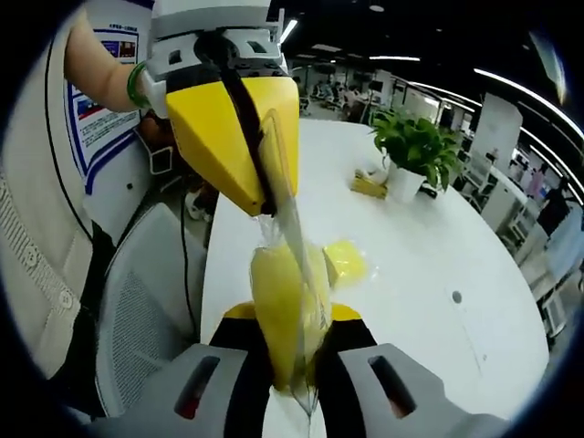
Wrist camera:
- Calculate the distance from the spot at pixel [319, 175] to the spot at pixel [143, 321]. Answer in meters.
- ~0.709 m
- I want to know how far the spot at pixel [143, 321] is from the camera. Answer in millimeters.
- The camera is 201 mm from the spot at pixel [143, 321].
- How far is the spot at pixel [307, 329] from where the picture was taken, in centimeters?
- Roughly 6.0 cm from the viewpoint.
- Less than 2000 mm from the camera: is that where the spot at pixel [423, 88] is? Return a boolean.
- false
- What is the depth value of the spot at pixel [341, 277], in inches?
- Looks like 14.0 in.
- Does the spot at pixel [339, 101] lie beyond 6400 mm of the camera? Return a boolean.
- false
